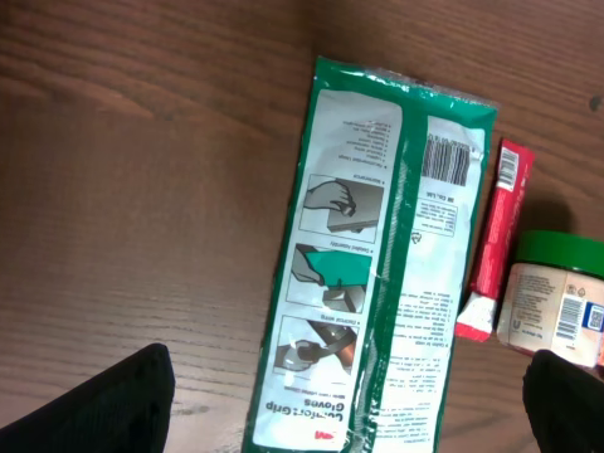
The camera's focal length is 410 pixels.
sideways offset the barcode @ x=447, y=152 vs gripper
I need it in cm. Right 6.7 centimetres
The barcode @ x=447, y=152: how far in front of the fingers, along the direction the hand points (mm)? 217 millimetres
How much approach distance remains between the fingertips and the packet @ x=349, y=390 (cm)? 12.4 centimetres
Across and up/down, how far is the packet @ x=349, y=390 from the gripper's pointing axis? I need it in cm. Left 0.3 centimetres, down 14.3 centimetres
